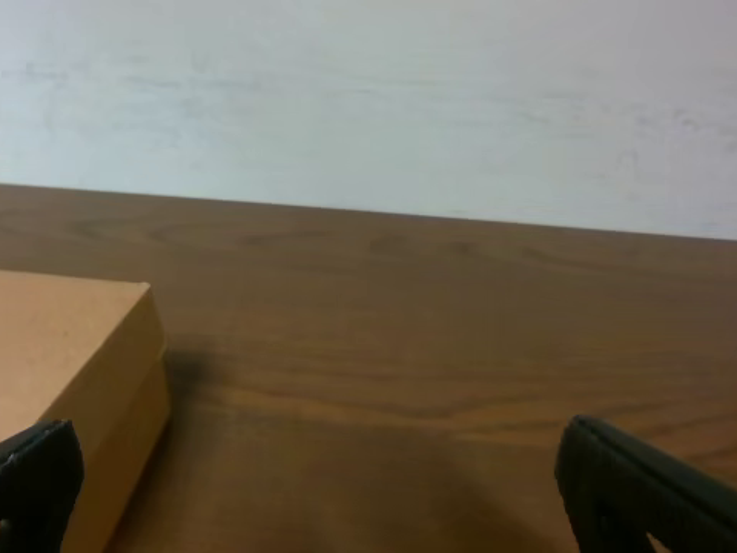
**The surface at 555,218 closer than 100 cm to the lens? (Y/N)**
Y

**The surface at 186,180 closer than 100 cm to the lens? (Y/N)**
Y

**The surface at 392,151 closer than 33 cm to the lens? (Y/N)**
N

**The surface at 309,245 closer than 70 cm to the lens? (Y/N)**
Y

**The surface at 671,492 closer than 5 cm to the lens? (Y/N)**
N

